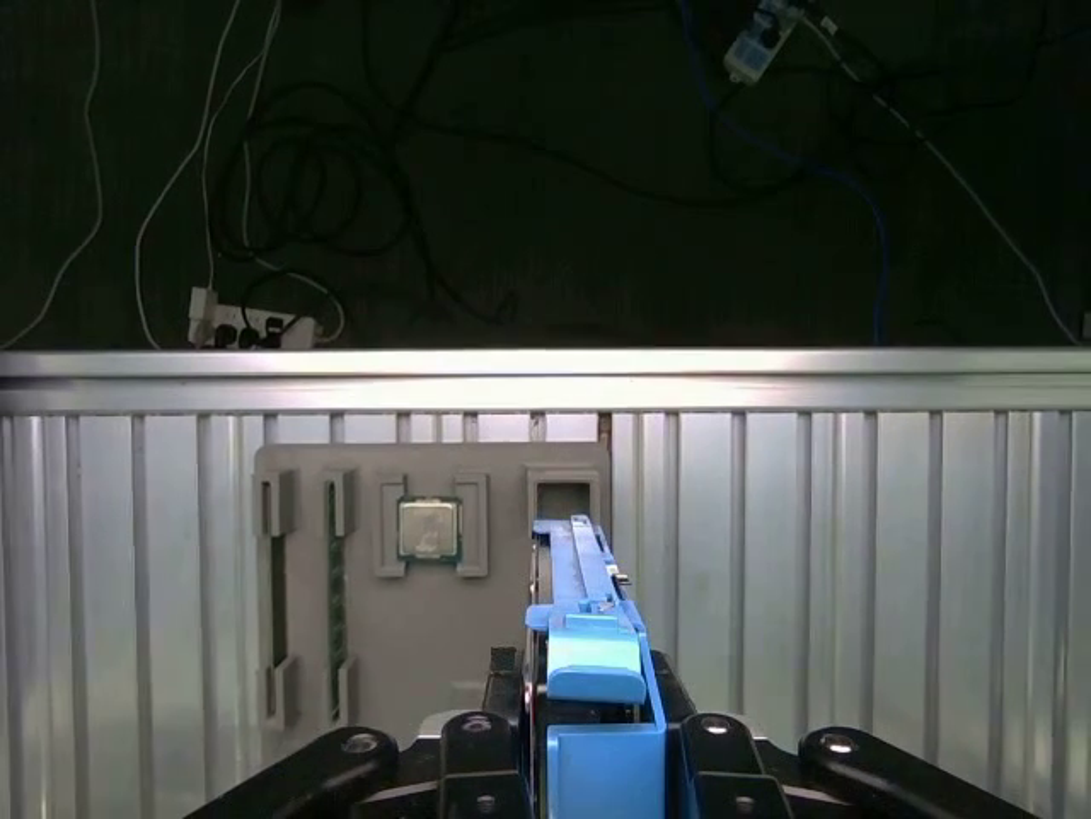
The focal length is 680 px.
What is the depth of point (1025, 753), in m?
0.411
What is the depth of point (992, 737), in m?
0.410
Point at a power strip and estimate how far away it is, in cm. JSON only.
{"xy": [210, 316], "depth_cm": 121.0}
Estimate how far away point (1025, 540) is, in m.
0.408
